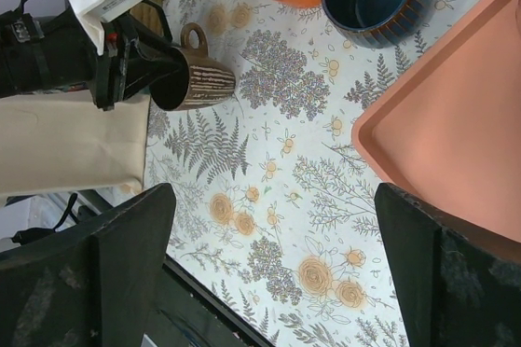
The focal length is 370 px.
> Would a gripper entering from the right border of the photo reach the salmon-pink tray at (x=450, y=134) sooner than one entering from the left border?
yes
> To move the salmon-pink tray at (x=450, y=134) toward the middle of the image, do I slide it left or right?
left
